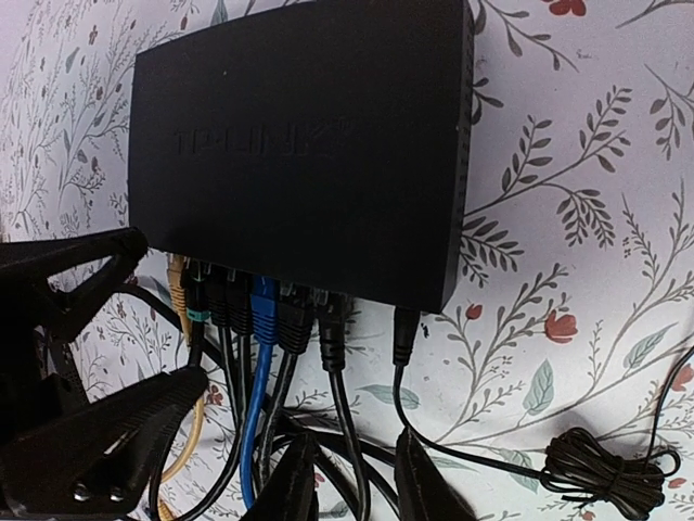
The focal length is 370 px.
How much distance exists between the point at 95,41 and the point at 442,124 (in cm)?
28.2

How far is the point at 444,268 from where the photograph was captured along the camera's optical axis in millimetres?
104

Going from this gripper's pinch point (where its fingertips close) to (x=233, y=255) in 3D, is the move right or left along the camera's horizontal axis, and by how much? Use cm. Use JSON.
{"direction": "left", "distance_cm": 4.6}

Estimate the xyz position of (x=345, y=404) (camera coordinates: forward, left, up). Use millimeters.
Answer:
(143, 1, -59)

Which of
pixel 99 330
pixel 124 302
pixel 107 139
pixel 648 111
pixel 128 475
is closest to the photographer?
pixel 648 111

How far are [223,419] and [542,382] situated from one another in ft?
0.592

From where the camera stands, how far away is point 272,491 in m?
0.064

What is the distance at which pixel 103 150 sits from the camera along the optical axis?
0.707ft

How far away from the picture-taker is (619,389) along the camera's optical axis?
105 millimetres

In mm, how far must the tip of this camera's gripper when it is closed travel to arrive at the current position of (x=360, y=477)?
64

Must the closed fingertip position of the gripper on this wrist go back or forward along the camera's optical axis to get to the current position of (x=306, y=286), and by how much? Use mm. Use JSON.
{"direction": "forward", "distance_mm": 32}

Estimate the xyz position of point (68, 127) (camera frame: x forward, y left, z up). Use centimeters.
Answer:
(24.0, 24.0, 11.2)

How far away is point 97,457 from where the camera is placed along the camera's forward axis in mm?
82

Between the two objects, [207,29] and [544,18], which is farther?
[207,29]

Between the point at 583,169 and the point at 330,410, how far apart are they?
146 millimetres

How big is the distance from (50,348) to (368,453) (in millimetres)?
359

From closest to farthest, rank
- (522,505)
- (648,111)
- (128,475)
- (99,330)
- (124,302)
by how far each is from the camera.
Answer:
(648,111) → (128,475) → (522,505) → (124,302) → (99,330)

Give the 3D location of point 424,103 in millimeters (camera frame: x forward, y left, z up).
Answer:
(96, -21, 43)

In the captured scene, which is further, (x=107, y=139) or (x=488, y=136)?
(x=107, y=139)

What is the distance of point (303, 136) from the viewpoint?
0.115 m

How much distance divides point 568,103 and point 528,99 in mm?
14

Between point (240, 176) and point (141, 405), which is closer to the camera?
point (141, 405)

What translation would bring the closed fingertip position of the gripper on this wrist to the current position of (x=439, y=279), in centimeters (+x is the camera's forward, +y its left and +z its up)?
(1.1, -2.5, 4.6)

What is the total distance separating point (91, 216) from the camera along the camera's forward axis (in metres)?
0.237

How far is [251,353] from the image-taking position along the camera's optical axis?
16.6cm

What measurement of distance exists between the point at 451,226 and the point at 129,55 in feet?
0.752

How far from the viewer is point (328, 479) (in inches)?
6.93
